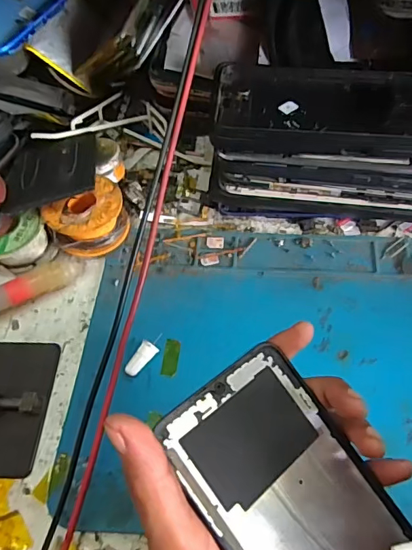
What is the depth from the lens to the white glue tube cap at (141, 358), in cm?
28.6
